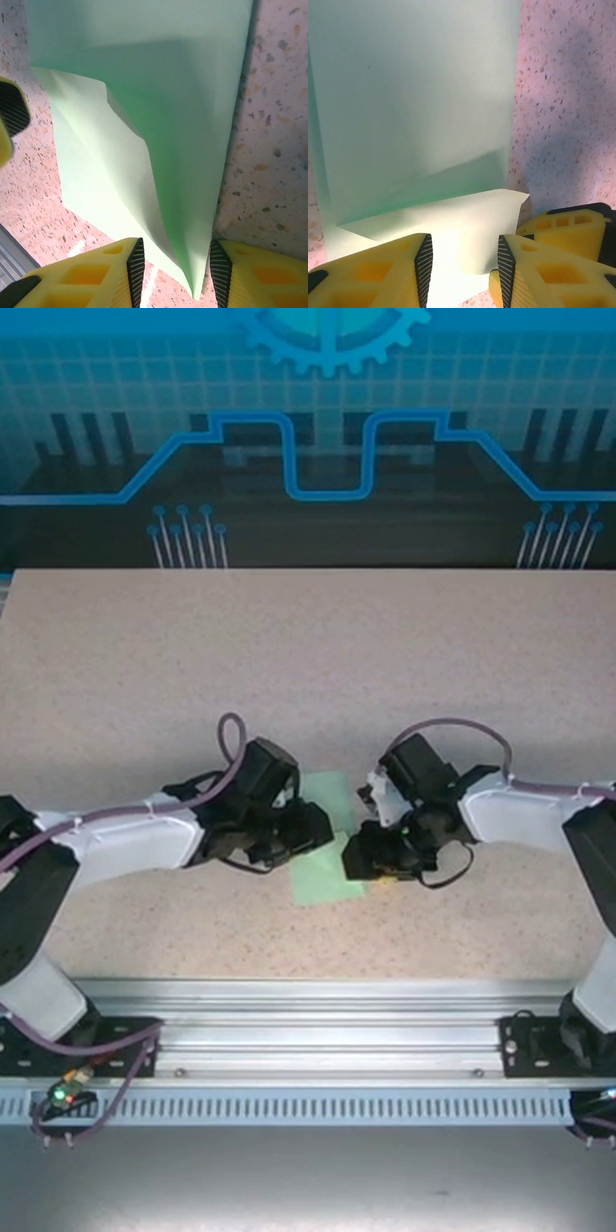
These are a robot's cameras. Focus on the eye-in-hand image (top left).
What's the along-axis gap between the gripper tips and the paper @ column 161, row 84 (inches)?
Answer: 0.6
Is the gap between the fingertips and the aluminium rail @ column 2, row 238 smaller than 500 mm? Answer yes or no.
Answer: yes
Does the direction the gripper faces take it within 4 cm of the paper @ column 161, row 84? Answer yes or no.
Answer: no
